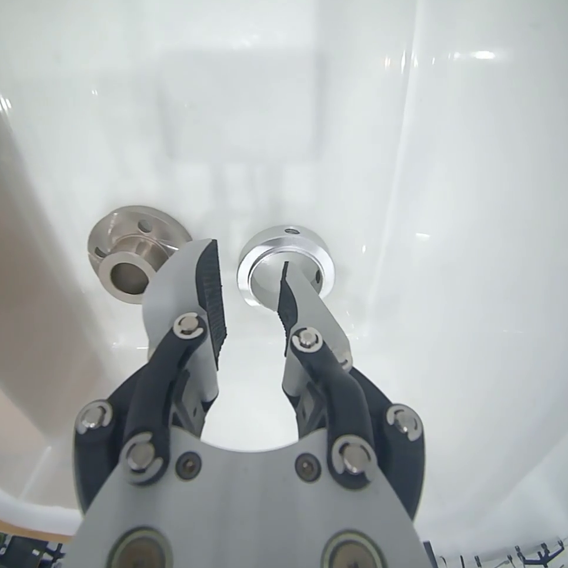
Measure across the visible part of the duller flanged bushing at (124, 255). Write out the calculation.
Physical size ≈ 4.5 cm
Endpoints: (102, 284), (160, 210)
Size in pixels = √((160 − 102)² + (284 − 210)²) = 94 px
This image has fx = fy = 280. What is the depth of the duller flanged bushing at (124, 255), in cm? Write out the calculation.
Distance from the camera = focal length × physical size / size in pixels = 280 × 4.5 / 94 = 13.4 cm
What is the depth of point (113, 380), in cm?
19.0
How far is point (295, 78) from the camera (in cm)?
10.8
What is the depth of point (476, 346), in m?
0.183
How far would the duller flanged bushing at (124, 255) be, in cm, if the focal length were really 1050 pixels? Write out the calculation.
Distance from the camera = focal length × physical size / size in pixels = 1050 × 4.5 / 94 = 50.3 cm
